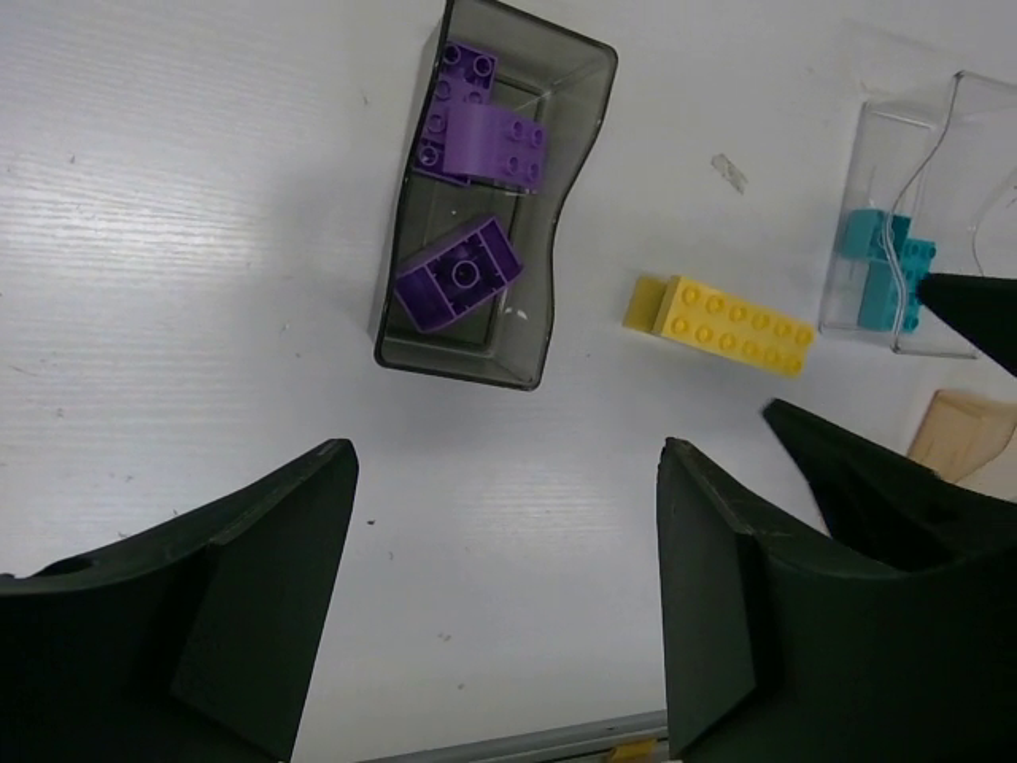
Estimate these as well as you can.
> Please, the length of the purple brick at (x=471, y=263)?
a) 1.2 inches b) 2.4 inches
b
> Please work out how wide the yellow brick at (x=701, y=317) is.
a) 1.2 inches b) 0.4 inches c) 0.7 inches
a
> Does the purple brick at (x=471, y=263) stretch wider than 2 inches?
a) Yes b) No
b
> how far away is the purple brick at (x=471, y=263) from the yellow brick at (x=701, y=317)
a) 40.7 inches b) 9.7 inches c) 4.8 inches d) 19.9 inches
c
> Camera-to-yellow brick at (x=701, y=317) range?
a) 53.6 inches b) 12.6 inches c) 110.7 inches d) 25.9 inches
b
